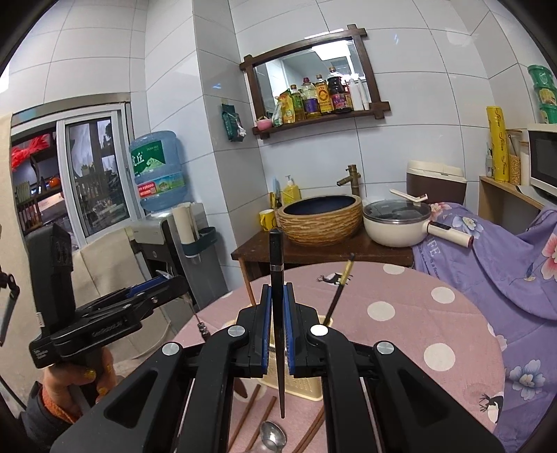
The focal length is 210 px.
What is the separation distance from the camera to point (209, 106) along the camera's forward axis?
0.851 metres

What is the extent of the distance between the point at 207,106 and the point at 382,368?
1.087 m

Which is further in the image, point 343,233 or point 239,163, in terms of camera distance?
point 239,163

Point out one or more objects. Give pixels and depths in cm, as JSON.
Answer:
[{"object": "caddy", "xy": [306, 387], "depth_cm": 27.3}, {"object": "black chopstick", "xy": [277, 279], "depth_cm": 11.8}]

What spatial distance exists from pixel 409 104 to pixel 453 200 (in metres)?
0.528

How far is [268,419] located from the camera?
26.0 cm

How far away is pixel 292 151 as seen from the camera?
1.161 metres

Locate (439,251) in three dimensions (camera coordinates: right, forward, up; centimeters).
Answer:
(55.3, 57.9, -5.8)

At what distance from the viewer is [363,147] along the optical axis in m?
0.987

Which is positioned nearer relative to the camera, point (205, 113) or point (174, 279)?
point (174, 279)

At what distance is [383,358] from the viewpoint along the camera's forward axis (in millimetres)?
62

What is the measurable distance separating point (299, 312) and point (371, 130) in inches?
43.93

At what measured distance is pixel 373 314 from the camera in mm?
446

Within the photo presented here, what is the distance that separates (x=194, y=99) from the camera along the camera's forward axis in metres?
0.837

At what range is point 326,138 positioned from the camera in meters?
1.051

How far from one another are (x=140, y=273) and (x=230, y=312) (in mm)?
787

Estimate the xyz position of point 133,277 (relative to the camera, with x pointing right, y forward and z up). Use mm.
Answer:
(-808, 977, -236)
